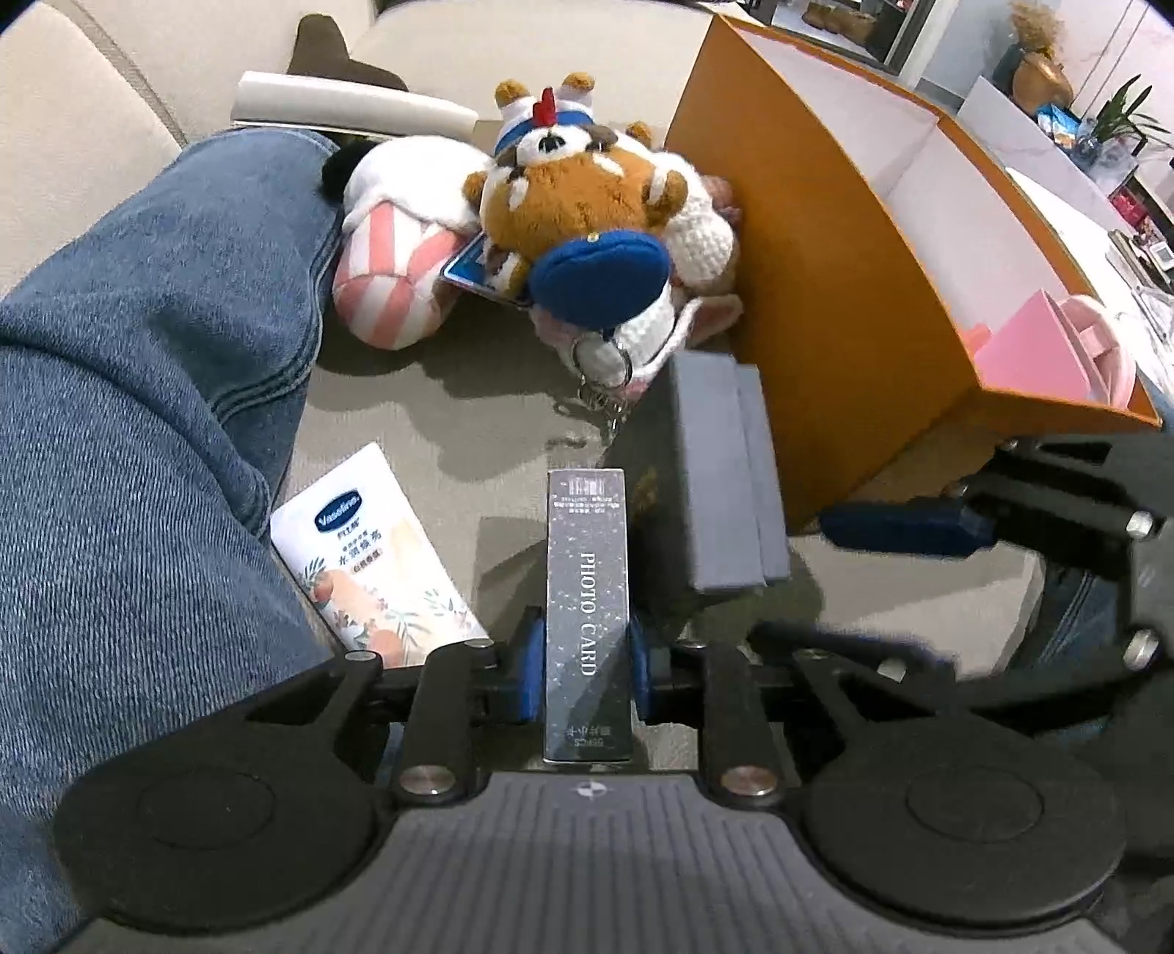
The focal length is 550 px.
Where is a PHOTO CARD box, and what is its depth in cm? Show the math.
Pixel: (588, 588)
Endpoints: (544, 616), (629, 616)
Apparent span = 629 - 544 = 85 px
Physical span: about 2.1 cm
Distance = focal length * physical span / apparent span = 550 * 2.1 / 85 = 13.6 cm
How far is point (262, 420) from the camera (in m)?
0.175
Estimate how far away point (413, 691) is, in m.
0.088
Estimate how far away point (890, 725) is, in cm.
6.4
